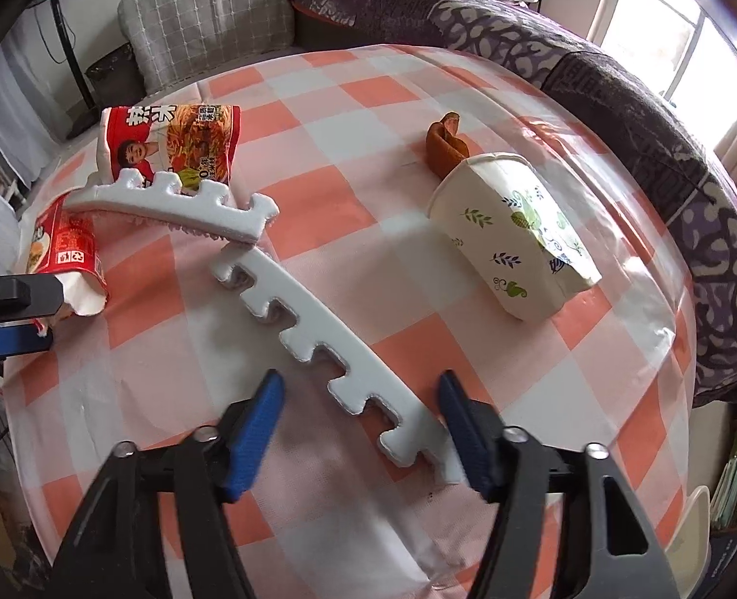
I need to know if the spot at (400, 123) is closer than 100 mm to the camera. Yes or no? no
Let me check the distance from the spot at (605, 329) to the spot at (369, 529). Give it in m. Roughly 0.166 m.
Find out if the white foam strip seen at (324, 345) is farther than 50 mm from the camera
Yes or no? yes
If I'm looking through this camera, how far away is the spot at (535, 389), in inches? Approximately 4.8 in.
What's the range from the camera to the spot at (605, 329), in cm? 13.7 cm or so.
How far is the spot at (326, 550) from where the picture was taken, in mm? The camera is 88 mm from the spot at (326, 550).
